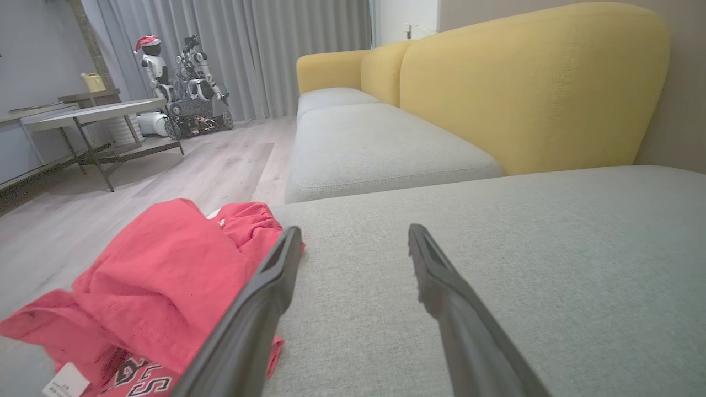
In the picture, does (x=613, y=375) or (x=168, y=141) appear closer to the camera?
(x=613, y=375)

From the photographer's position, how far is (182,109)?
2802mm

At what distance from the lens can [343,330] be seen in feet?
0.763

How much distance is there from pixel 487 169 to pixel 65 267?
1498mm

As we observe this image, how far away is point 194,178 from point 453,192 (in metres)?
1.727

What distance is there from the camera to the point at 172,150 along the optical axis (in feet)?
7.824

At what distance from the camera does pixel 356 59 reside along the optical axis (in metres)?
2.566

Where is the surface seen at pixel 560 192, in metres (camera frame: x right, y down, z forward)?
(0.326, -0.027, 0.414)

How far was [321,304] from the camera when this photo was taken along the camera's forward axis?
0.847 feet

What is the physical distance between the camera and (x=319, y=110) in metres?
1.430

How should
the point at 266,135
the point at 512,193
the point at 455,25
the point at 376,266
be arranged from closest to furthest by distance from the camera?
1. the point at 376,266
2. the point at 512,193
3. the point at 455,25
4. the point at 266,135

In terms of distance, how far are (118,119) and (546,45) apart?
3459 millimetres

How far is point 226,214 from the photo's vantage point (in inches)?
14.70

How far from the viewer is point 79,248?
107.8 cm

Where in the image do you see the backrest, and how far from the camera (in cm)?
(524, 94), 63.3 cm

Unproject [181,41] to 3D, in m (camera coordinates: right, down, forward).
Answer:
(-1.995, -1.956, 3.032)

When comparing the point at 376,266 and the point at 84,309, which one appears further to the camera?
the point at 376,266

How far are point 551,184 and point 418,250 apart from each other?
0.479 m
